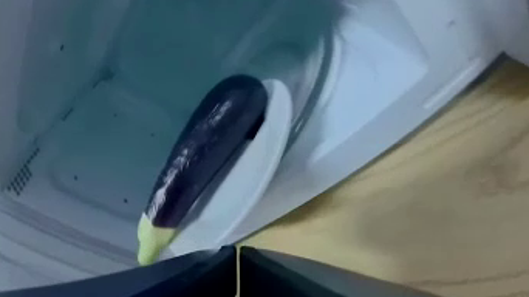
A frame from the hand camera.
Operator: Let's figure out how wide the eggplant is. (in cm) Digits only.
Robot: 3.5
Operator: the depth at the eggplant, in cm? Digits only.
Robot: 15.5
